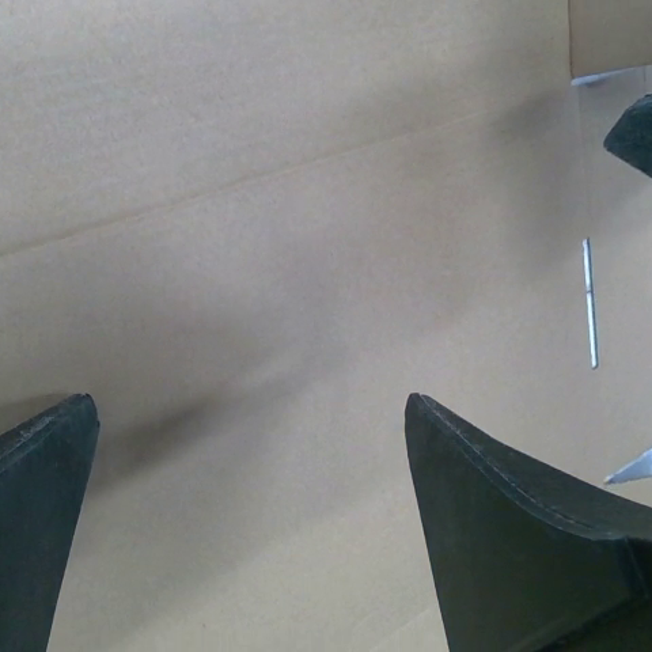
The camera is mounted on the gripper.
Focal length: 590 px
| jaw tips to the cardboard @ column 629, row 33 forward along the approach axis (millimetres) | 136 |
